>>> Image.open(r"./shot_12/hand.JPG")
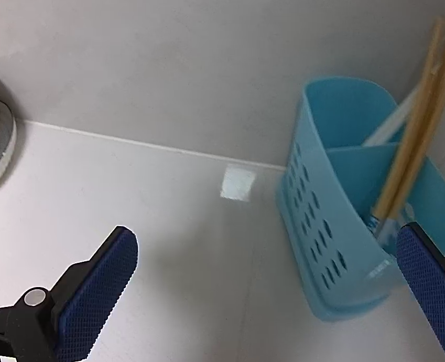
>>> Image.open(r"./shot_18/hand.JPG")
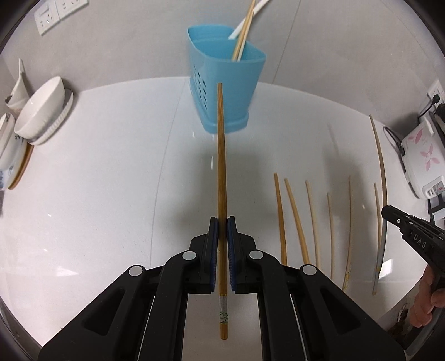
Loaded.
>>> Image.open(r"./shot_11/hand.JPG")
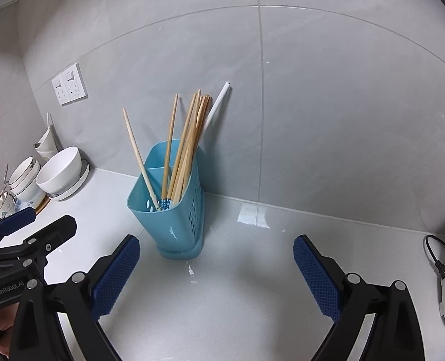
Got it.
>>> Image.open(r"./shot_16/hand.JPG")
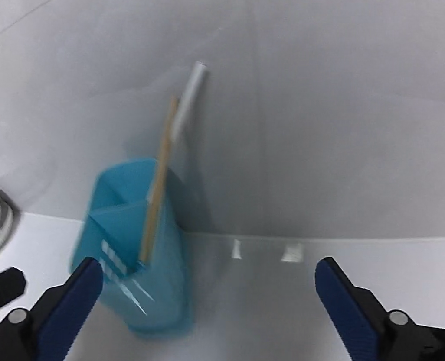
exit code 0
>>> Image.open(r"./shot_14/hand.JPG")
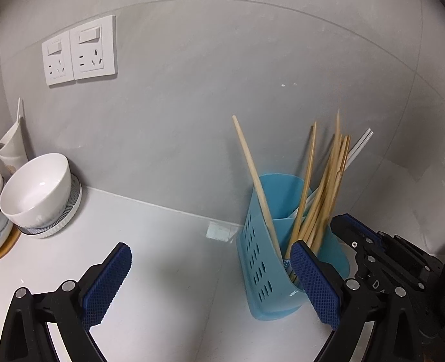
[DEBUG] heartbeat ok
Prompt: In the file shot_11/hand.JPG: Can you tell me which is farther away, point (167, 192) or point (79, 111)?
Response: Point (79, 111)

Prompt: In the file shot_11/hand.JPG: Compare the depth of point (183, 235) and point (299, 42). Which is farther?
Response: Point (183, 235)

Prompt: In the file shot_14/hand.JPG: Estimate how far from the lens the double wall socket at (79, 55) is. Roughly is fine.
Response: 0.18 meters

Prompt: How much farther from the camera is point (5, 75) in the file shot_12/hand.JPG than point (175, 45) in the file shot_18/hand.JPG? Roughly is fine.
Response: 0.06 meters

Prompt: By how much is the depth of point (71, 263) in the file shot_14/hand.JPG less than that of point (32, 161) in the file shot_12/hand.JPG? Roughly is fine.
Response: 0.10 meters

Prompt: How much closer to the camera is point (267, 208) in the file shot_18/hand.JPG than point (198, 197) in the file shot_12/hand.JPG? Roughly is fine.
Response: 0.09 meters

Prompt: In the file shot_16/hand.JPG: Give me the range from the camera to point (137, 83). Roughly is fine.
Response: 0.23 meters

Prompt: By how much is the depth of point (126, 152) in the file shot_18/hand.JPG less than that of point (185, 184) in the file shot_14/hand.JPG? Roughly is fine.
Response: 0.06 meters

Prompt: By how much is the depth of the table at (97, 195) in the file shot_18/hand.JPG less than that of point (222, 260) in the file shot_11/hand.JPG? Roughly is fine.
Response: 0.08 meters

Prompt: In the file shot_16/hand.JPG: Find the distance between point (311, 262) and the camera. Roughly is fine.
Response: 0.31 meters

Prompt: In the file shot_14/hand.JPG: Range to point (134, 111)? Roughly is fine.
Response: 0.24 meters

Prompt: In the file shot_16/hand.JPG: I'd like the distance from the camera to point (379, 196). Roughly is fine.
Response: 0.27 meters

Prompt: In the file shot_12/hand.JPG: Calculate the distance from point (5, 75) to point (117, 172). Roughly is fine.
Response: 0.19 meters

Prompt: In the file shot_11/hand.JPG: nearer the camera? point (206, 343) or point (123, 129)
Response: Point (206, 343)

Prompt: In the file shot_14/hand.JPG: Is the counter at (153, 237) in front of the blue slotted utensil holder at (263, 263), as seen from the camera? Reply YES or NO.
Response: NO

